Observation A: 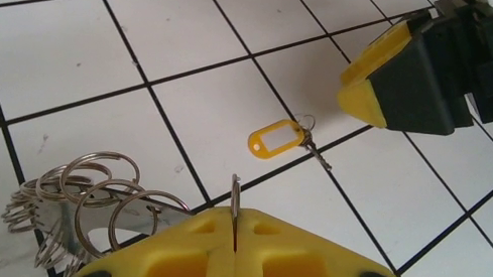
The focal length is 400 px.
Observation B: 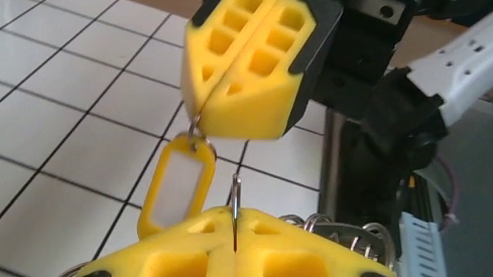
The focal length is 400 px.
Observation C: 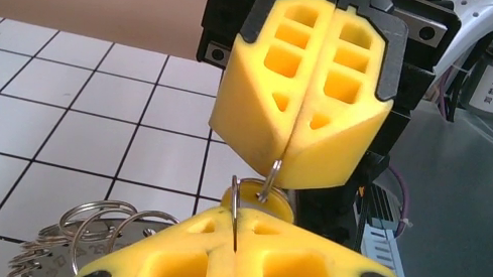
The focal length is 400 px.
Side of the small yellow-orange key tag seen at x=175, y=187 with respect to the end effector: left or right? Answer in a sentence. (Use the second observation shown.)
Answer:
Relative to the end effector, the small yellow-orange key tag seen at x=175, y=187 falls on the left.
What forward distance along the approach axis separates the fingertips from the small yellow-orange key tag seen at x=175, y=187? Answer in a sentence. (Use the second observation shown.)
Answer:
The fingertips would draw even with the small yellow-orange key tag seen at x=175, y=187 after a forward move of 4.3 cm.
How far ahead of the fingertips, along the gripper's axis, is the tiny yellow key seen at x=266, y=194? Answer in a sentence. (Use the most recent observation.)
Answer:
The tiny yellow key seen at x=266, y=194 lies ahead of the gripper tips, along the gripper axis, by 1.6 cm.
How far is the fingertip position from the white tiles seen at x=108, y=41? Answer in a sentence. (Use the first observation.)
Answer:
Measured at the fingertips, my distance to the white tiles seen at x=108, y=41 is 24.7 cm.
